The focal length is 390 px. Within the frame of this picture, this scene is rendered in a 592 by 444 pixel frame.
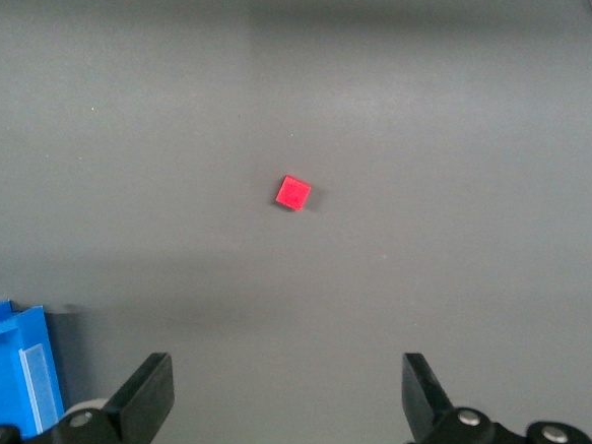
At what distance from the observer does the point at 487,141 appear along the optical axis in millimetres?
555

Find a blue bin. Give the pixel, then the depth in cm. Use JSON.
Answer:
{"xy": [3, 375], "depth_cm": 57.7}

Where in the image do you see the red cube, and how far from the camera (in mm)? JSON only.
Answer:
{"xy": [293, 193], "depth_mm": 535}

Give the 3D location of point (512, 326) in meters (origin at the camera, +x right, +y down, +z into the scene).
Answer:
(0.340, 0.165, 0.603)

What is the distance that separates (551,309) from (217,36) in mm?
639

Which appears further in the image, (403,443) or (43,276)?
(403,443)

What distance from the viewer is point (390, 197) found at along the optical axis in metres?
0.567

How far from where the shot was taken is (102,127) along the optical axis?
54.4cm

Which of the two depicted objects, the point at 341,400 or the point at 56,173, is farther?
the point at 341,400

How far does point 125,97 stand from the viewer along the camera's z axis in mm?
538

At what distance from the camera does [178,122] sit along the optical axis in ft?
1.786

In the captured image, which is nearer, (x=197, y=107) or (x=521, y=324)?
(x=197, y=107)

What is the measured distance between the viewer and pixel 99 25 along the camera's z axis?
52.2cm

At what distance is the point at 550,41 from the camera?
534 mm

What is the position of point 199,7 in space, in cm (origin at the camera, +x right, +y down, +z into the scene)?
(-12.6, -28.1, 52.0)

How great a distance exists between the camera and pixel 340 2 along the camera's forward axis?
1.713ft

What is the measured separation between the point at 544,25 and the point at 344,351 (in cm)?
54.4

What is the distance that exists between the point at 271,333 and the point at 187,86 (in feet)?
1.230
